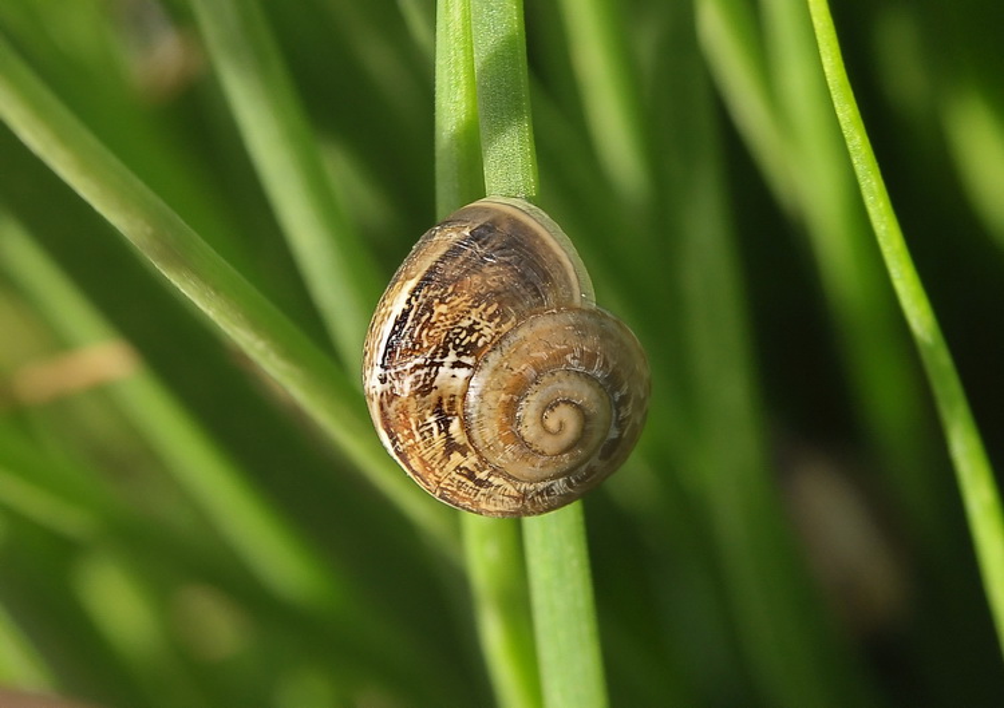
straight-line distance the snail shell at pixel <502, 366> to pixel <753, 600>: 0.9in
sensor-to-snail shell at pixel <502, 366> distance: 2.8in
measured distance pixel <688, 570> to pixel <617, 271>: 0.8in
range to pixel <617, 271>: 3.3in
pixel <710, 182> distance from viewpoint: 3.2in
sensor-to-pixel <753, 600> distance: 3.2in
